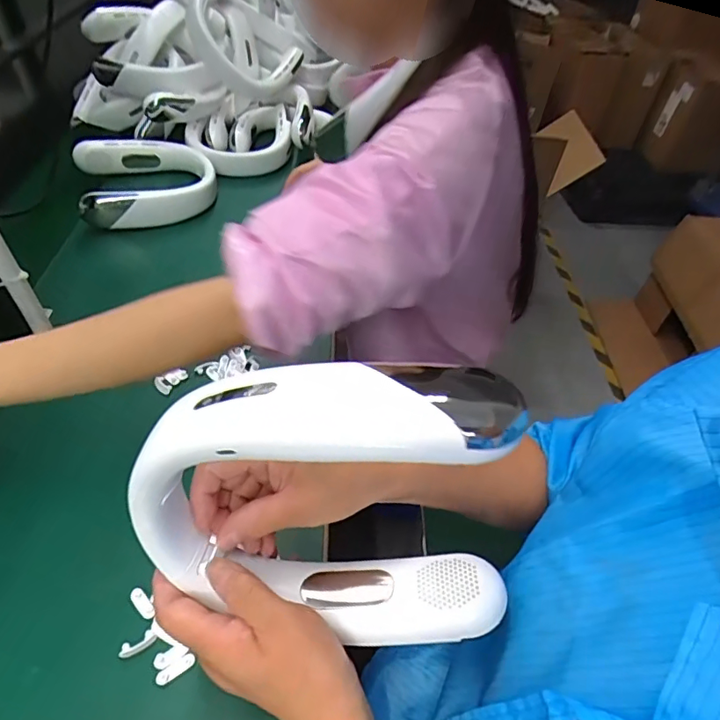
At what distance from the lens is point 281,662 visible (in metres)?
0.259

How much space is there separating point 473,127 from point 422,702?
0.504 meters

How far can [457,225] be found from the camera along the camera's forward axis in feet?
1.759

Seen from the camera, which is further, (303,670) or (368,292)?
(368,292)

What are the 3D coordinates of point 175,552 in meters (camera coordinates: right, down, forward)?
(-0.106, 0.111, 0.288)

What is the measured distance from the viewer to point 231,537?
308mm

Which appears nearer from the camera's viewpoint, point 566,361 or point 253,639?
point 253,639

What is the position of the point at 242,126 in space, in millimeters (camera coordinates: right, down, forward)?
(-206, -411, 888)

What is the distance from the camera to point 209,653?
0.889 feet

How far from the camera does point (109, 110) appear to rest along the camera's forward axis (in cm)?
91.1

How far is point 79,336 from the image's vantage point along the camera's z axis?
15.92 inches

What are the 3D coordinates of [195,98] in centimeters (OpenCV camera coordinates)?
(-28.3, -45.1, 87.6)

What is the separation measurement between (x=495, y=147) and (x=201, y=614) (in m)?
0.449

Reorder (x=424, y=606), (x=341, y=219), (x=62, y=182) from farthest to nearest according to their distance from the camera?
(x=62, y=182) > (x=341, y=219) > (x=424, y=606)

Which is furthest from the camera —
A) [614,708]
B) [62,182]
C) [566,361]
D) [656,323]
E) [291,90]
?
[656,323]

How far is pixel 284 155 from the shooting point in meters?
0.875

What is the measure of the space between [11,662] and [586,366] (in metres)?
1.770

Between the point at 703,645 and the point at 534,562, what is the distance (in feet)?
0.414

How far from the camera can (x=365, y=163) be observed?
445 millimetres

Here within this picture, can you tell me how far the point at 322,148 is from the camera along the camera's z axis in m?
0.614

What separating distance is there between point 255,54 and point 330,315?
2.416 ft

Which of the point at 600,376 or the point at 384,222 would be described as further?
the point at 600,376

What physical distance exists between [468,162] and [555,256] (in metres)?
1.900
